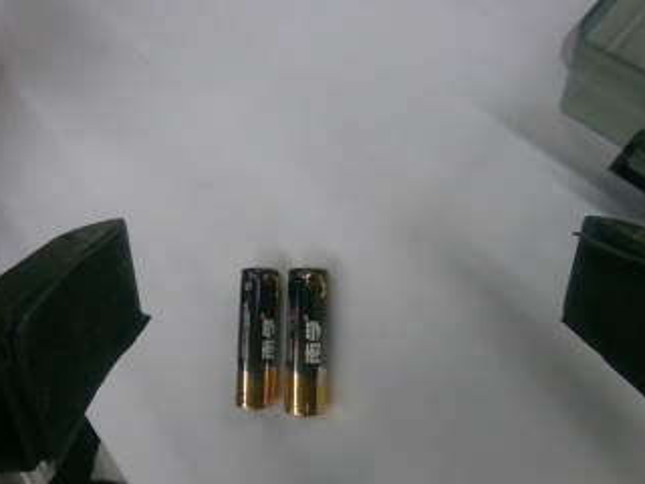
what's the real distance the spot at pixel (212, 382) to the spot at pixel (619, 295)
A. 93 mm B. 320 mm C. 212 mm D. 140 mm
D

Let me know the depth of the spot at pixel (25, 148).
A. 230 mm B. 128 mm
A

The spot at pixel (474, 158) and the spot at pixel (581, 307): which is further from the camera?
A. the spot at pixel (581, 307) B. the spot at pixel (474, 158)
B

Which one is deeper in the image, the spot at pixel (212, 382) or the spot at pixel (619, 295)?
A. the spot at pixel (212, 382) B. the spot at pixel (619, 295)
A

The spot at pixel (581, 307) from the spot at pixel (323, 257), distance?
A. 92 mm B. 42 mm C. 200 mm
A

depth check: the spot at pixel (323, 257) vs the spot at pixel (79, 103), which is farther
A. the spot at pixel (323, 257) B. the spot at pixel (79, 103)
B

